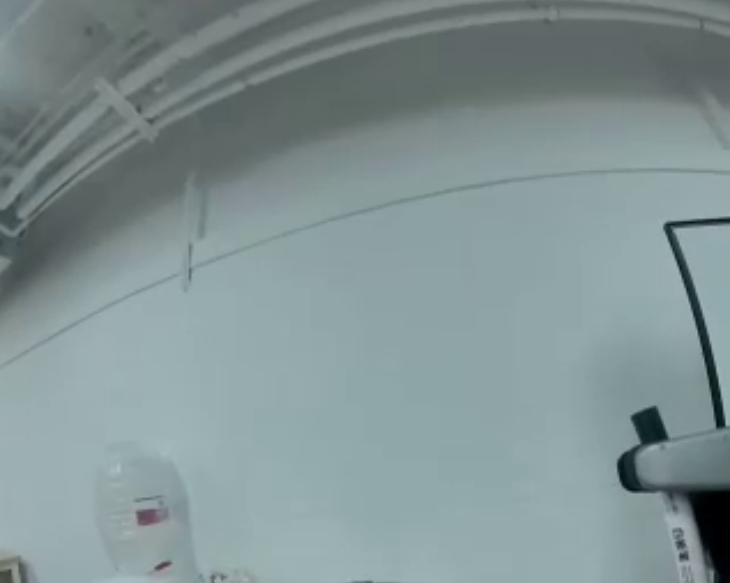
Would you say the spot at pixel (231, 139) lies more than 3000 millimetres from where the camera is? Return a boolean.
false
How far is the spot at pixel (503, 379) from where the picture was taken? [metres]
It's about 0.993 metres away.
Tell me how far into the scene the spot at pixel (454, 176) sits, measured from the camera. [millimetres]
The spot at pixel (454, 176) sits about 1345 millimetres away.
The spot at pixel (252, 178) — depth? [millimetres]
About 1653 millimetres.
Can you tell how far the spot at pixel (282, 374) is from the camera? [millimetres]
I'd estimate 1195 millimetres.
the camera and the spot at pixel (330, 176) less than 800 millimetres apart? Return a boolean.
false
